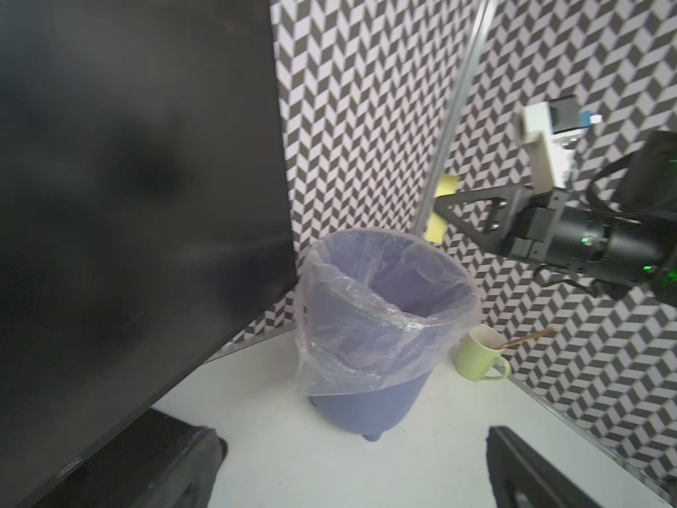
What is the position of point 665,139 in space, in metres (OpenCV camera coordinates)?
(0.257, -0.085, 0.236)

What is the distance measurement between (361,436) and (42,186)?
1.612 feet

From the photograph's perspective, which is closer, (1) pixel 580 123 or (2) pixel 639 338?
(1) pixel 580 123

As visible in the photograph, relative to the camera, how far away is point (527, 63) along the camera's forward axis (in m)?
0.635

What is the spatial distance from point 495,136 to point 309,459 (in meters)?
0.749

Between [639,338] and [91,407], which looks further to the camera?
[639,338]

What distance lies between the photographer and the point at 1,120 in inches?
5.97

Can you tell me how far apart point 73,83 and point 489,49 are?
79.0 cm

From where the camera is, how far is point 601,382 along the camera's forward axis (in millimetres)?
601

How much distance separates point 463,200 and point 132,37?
30.5cm

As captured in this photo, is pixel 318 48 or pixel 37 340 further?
pixel 318 48

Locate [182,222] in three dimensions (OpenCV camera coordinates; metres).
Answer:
(-0.145, -0.026, 0.260)

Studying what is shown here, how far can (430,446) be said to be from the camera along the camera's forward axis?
48.3cm

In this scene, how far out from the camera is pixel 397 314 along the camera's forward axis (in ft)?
1.054

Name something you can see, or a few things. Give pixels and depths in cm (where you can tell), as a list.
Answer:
- light green mug (477, 356): 59.2 cm
- yellow sticky note (446, 185)

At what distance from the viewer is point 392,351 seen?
33.5cm

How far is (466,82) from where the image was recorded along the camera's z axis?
709mm

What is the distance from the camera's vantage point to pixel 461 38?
658 mm
